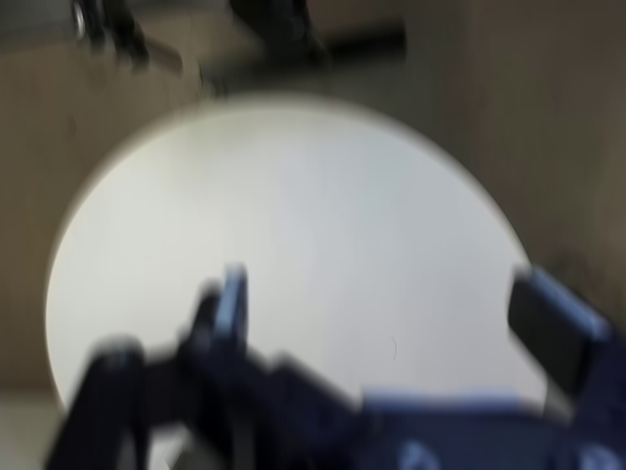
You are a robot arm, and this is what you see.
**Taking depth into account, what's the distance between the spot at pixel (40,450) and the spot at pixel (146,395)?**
That's roughly 63.9 inches.

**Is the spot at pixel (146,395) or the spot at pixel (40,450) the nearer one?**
The spot at pixel (146,395), I think.

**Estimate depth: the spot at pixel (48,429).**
Close to 59.2 inches.

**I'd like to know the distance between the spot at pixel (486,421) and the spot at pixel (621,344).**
About 1.9 inches.

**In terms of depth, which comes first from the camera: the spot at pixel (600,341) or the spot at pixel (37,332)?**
Going with the spot at pixel (600,341).

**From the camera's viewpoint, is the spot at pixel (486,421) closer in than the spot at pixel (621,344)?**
yes

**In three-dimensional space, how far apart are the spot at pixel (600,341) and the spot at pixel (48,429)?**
It comes to 69.7 inches.

